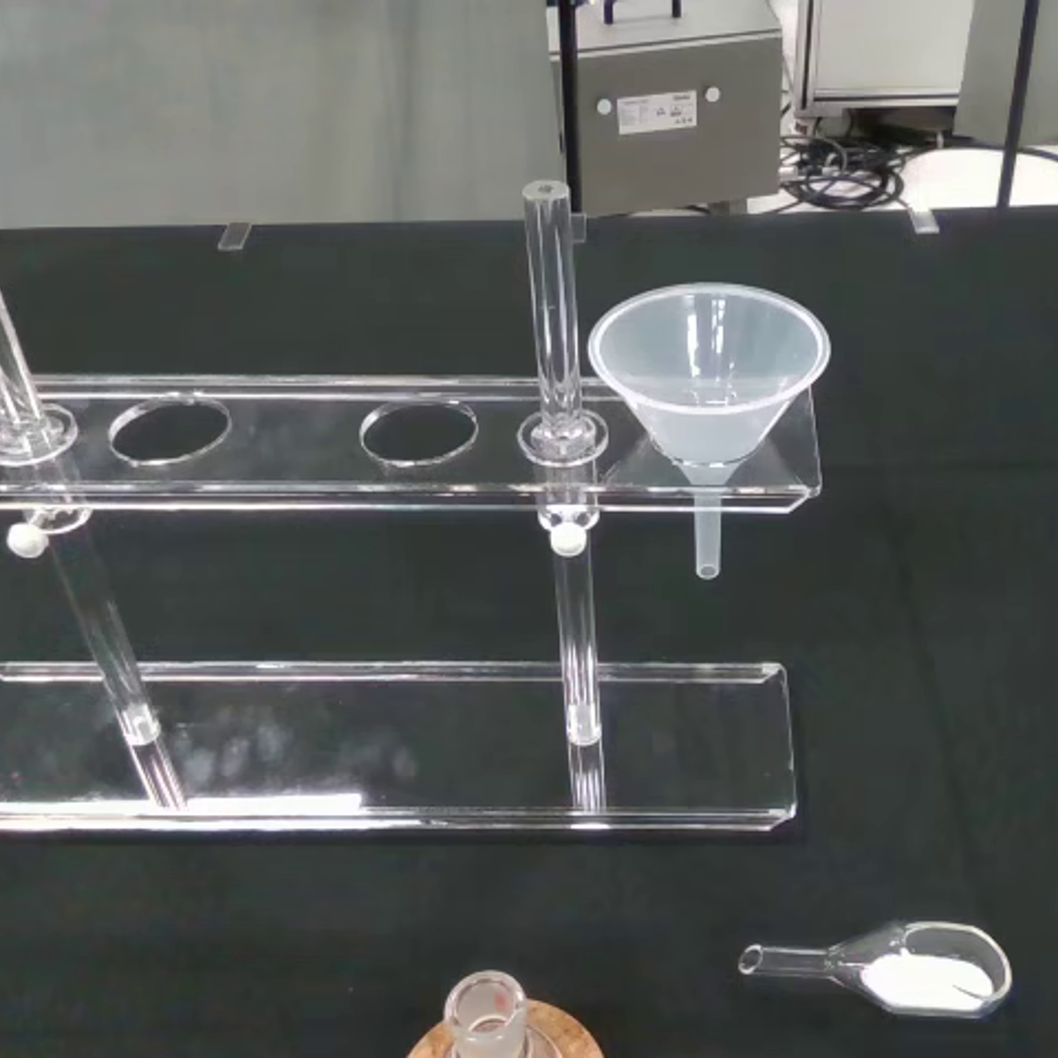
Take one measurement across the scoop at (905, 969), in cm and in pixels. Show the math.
Actual size ≈ 10.8 cm
Endpoints: (741, 969), (1010, 969)
Apparent size = 1010 - 741 = 269 px
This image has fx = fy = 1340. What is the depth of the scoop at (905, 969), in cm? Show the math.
Depth = focal length * actual size / apparent size = 1340 * 10.8 / 269 = 53.8 cm
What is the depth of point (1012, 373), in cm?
88.8
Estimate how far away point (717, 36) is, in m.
1.87
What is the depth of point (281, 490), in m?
0.50
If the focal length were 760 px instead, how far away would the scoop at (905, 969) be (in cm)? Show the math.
Depth = focal length * actual size / apparent size = 760 * 10.8 / 269 = 30.5 cm
